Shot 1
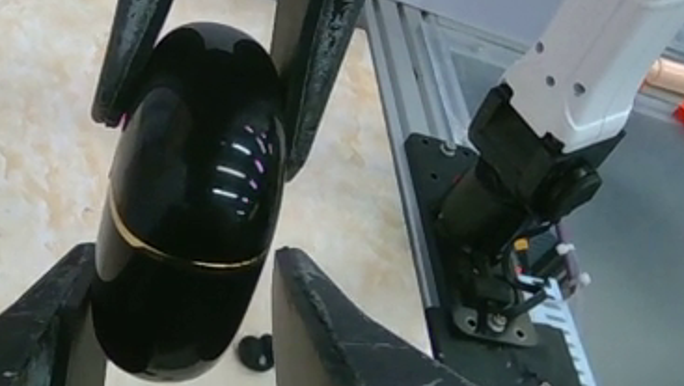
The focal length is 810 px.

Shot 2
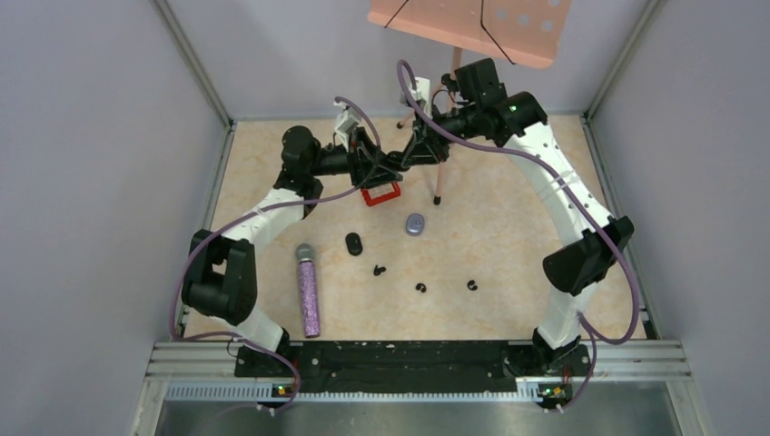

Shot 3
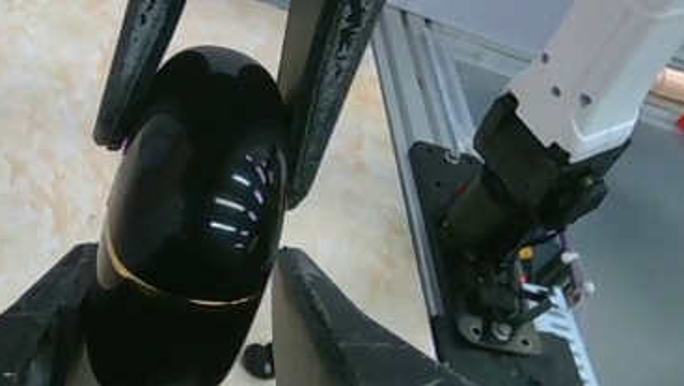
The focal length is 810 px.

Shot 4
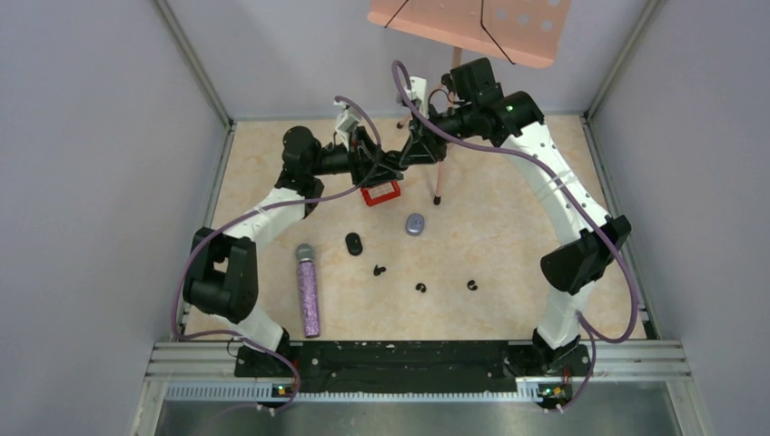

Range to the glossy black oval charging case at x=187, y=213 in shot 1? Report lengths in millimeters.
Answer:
101
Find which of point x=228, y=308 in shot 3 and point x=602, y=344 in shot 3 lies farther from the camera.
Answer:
point x=602, y=344 in shot 3
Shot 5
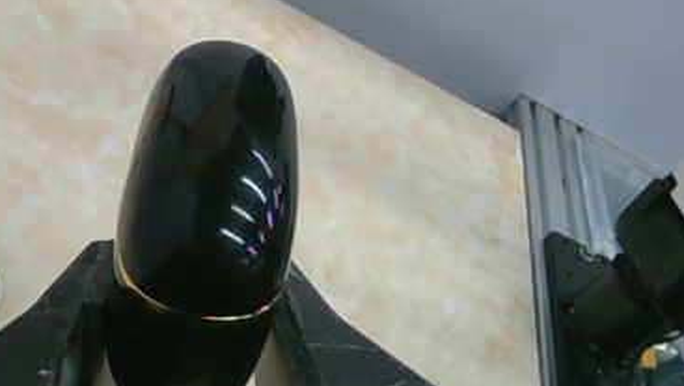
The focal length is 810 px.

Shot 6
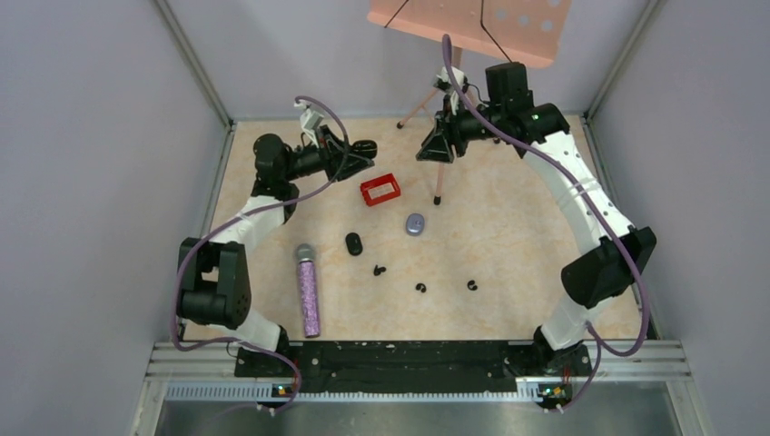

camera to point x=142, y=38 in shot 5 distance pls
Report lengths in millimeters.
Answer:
649
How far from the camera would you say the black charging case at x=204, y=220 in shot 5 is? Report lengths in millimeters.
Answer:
102
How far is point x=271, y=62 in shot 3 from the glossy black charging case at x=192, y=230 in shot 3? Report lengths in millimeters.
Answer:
620
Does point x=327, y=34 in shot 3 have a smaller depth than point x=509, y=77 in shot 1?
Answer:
yes
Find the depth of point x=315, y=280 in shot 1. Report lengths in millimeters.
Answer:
122
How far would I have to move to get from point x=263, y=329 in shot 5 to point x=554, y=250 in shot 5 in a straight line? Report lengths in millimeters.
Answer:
657
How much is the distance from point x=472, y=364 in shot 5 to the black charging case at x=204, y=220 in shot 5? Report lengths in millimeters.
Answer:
523
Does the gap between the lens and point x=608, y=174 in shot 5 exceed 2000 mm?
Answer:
no
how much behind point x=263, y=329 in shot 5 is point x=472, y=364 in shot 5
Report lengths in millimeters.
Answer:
493
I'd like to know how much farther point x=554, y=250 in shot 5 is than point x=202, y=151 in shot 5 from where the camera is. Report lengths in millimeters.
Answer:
632
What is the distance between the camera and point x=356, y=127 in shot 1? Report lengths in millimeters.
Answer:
702
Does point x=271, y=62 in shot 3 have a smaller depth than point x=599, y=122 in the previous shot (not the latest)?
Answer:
yes
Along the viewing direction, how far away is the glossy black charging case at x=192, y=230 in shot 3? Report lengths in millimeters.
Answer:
102
